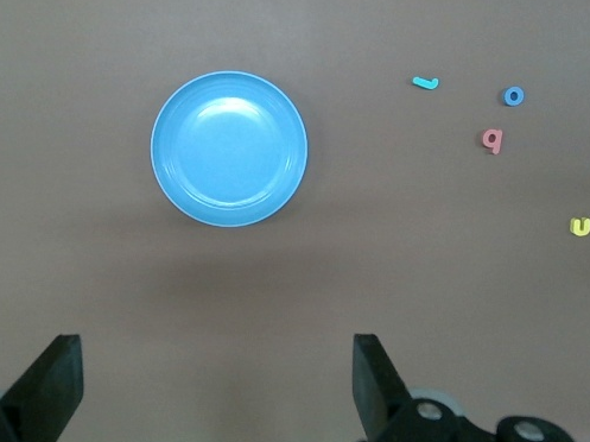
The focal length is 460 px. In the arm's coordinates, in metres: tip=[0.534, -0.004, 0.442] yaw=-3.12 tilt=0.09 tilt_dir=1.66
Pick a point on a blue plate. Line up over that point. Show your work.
Blue plate: pixel (229, 140)
Where the gripper would land: (238, 158)
Gap right in the image ≈ -0.009 m
Gap up in the image ≈ 0.024 m
Image right, in the arm's axes = (cos(yaw), sin(yaw)) = (cos(-3.12), sin(-3.12)) = (-1.000, -0.022)
Image up, in the arm's axes = (-sin(yaw), cos(yaw)) = (0.022, -1.000)
Move = gap right · image right + gap up · image up = -0.009 · (-1.000, -0.022) + 0.024 · (0.022, -1.000) = (0.010, -0.024) m
Goal = tip + move = (0.534, -0.004) + (0.010, -0.024) = (0.544, -0.028) m
Length of the move = √(0.010² + (-0.024)²) = 0.026 m
Lined up to begin with (within 0.02 m)? 0.026 ≥ 0.02, so no
